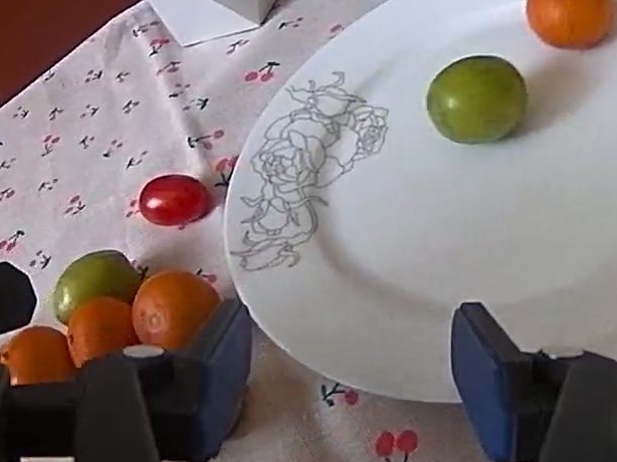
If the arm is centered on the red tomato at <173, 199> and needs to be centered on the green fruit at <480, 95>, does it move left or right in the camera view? right
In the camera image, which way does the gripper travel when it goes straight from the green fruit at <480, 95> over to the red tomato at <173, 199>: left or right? left
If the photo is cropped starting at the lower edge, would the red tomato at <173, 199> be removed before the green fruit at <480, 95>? yes
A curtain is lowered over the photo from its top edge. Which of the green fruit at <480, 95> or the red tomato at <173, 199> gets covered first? the green fruit
